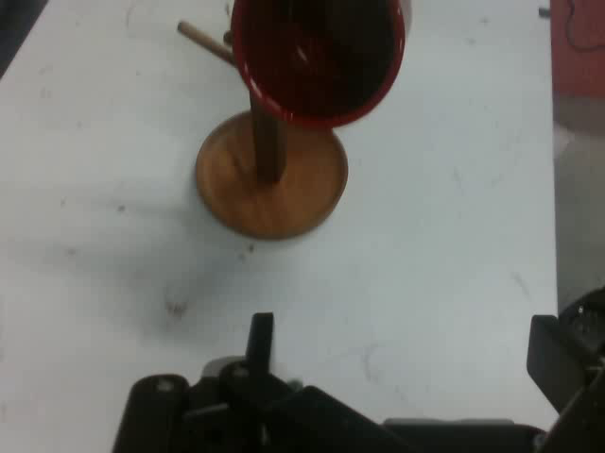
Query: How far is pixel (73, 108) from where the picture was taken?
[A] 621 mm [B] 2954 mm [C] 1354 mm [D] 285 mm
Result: A
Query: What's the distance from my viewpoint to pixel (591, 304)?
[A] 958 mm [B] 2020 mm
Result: A
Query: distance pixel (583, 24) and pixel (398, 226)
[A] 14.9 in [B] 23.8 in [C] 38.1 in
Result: C
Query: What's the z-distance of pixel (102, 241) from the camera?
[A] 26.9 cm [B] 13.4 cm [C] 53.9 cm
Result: C
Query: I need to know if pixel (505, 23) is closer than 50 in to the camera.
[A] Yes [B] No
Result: A
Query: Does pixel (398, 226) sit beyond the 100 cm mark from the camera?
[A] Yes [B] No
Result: B
